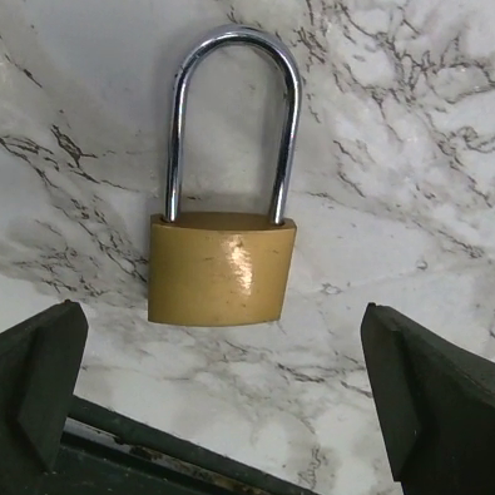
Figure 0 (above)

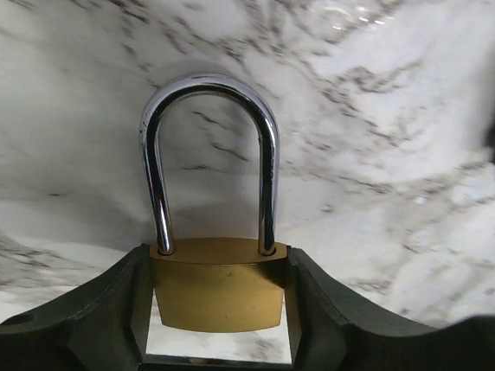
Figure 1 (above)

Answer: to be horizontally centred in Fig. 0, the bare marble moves right.
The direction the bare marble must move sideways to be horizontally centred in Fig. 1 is left.
